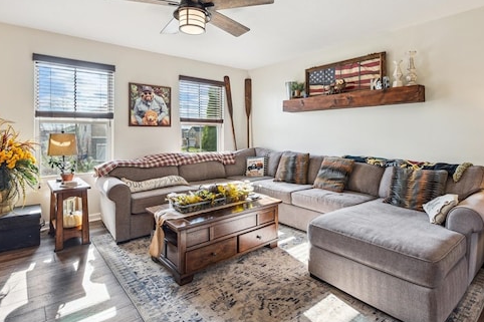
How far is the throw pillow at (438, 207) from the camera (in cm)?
213.1
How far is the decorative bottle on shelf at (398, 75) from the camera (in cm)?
325.2
